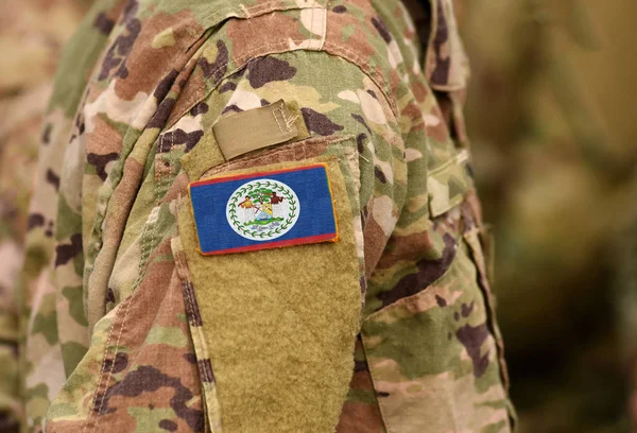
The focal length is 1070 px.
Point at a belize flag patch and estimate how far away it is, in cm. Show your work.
Location: (263, 210)
Edge pixels: (194, 218), (332, 203)
Size in the image = sqrt((332 - 194)**2 + (218 - 203)**2) = 139 px
Real size ~ 7.5 cm
Depth = focal length * real size / size in the image = 1070 * 7.5 / 139 = 57.7 cm
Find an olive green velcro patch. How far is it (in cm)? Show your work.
Location: (257, 128)
Edge pixels: (217, 140), (302, 117)
Size in the image = sqrt((302 - 217)**2 + (140 - 117)**2) = 88 px
Real size ~ 4.8 cm
Depth = focal length * real size / size in the image = 1070 * 4.8 / 88 = 58.4 cm
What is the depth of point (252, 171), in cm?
58.0
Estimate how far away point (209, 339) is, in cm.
56.7
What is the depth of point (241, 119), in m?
0.59
